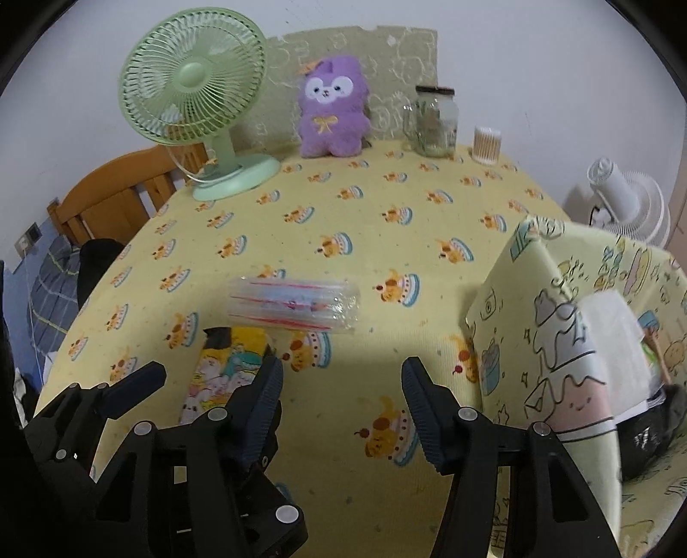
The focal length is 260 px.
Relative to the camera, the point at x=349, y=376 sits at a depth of 0.16 meters.
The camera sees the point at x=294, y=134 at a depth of 0.51 meters.
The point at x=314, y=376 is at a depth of 0.17 meters.
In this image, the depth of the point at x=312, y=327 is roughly 0.19 meters.
